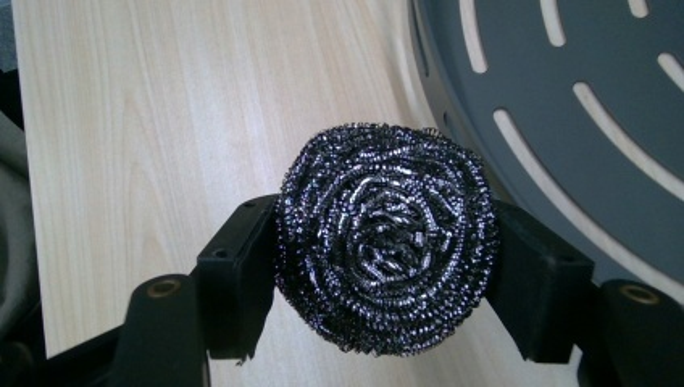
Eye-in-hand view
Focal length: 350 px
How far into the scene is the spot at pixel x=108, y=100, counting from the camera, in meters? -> about 0.208 meters
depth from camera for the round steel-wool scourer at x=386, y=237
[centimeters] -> about 6.5 centimeters
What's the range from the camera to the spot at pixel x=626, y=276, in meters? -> about 0.155 meters
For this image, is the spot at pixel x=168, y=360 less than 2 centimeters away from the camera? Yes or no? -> no
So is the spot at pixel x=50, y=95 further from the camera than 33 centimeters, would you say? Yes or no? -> no
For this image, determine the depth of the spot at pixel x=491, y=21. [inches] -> about 7.2 inches
